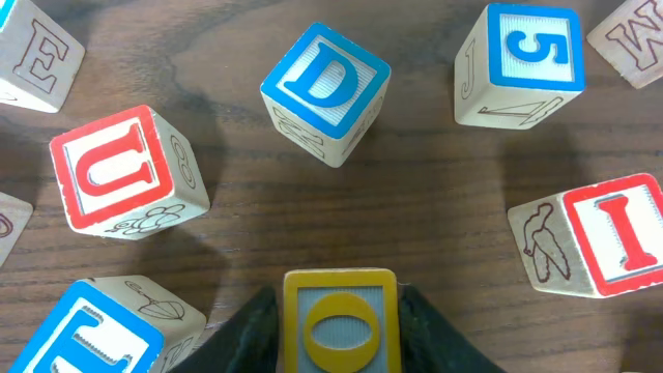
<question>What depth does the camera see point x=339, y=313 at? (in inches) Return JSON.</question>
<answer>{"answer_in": 3.5}</answer>
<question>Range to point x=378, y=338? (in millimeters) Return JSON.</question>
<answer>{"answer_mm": 87}</answer>
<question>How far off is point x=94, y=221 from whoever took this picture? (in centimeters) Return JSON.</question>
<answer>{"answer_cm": 9.2}</answer>
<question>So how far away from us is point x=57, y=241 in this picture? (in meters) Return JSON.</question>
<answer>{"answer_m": 0.120}</answer>
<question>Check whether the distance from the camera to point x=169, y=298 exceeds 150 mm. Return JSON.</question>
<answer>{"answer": false}</answer>
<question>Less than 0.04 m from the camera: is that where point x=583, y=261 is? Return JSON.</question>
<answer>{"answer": false}</answer>
